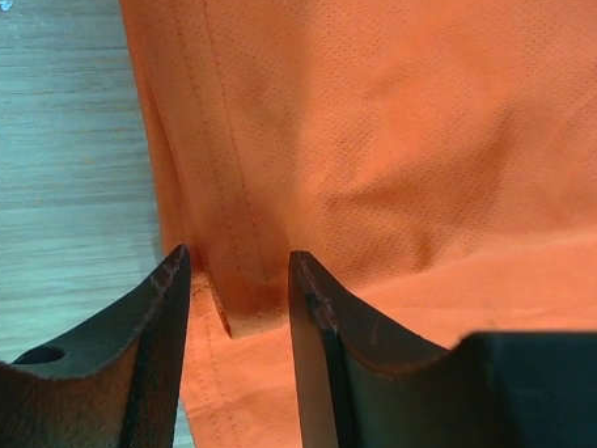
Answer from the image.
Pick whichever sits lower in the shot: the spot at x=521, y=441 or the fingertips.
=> The spot at x=521, y=441
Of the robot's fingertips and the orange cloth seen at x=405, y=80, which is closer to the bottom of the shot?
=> The robot's fingertips
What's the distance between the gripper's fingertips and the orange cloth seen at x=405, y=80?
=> Roughly 6.8 centimetres
